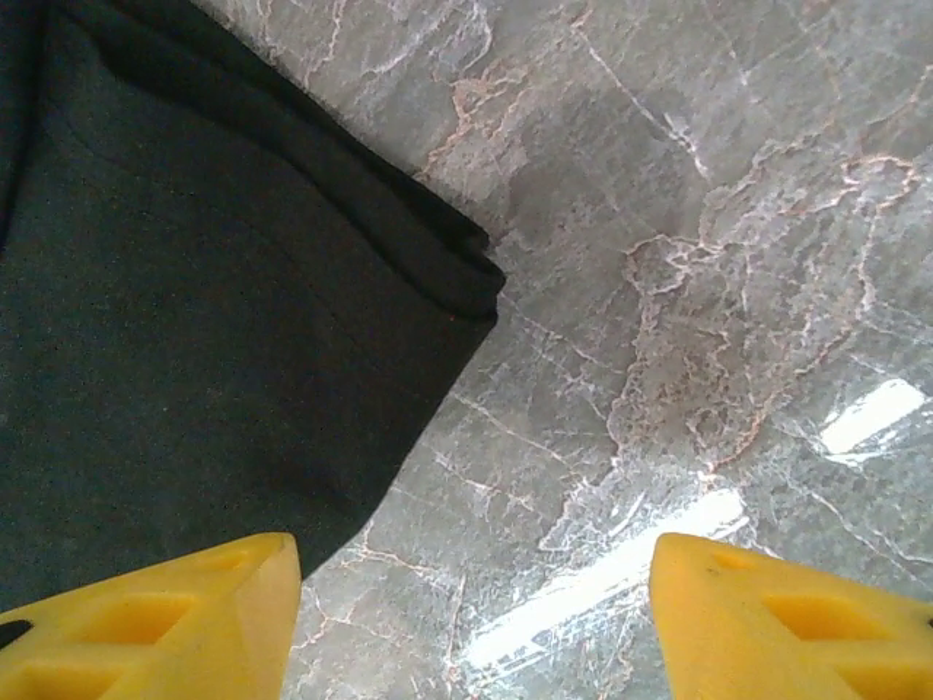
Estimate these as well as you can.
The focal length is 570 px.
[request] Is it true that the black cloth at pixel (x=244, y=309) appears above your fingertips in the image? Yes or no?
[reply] Yes.
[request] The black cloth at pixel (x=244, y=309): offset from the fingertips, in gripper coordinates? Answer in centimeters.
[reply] It's 4.7cm to the left, 2.8cm up and 4.0cm forward.
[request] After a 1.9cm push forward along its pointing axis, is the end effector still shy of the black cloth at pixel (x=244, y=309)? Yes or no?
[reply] yes
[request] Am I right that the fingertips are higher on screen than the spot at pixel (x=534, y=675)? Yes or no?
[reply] Yes.
